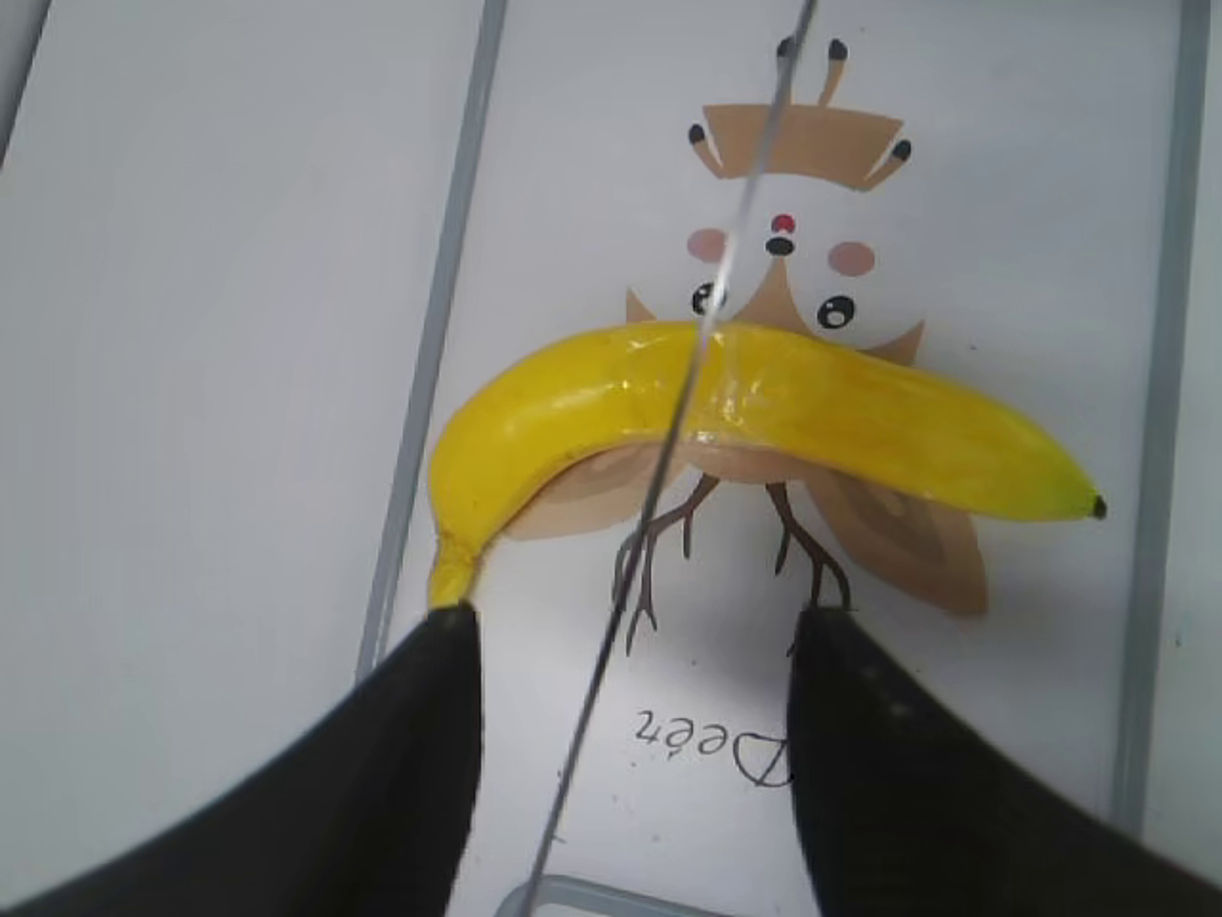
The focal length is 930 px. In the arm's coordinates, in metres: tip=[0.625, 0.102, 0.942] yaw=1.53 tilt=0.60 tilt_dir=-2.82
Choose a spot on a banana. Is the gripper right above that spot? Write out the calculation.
Banana: pixel (821, 402)
Going straight down, the gripper lands at: (751, 649)
Error right in the image ≈ 0.022 m
Error up in the image ≈ 0.064 m
Image right, in the arm's axes = (cos(yaw), sin(yaw)) = (cos(1.53), sin(1.53)) = (0.041, 0.999)
Image up, in the arm's axes = (-sin(yaw), cos(yaw)) = (-0.999, 0.041)
Move = error right * image right + error up * image up = 0.022 * (0.041, 0.999) + 0.064 * (-0.999, 0.041) = (-0.063, 0.025) m
Target = tip + move = (0.625, 0.102) + (-0.063, 0.025) = (0.562, 0.127) m
Distance to move = sqrt((-0.063)^2 + 0.025^2) = 0.068 m
Lined up (within 0.02 m)? 0.068 >= 0.02, so no
